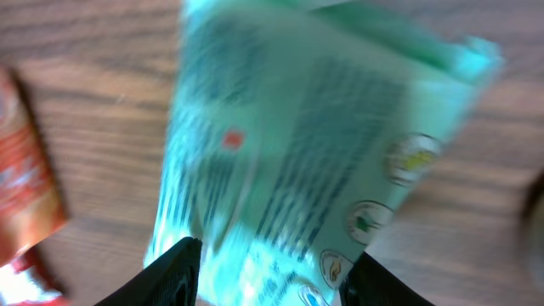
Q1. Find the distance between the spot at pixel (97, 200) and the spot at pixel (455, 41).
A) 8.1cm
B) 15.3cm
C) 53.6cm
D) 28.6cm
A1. B

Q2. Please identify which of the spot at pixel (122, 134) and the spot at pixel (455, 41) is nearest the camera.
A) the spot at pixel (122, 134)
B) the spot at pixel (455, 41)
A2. B

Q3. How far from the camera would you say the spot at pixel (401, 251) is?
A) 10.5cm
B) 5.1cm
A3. A

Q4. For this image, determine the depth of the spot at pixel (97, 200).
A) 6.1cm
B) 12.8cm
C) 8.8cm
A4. B

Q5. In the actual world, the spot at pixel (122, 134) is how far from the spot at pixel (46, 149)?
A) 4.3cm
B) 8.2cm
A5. A

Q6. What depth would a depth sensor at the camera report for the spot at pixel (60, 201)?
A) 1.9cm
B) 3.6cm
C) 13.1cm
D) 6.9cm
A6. C

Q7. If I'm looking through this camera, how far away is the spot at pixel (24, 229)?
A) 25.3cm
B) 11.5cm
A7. B

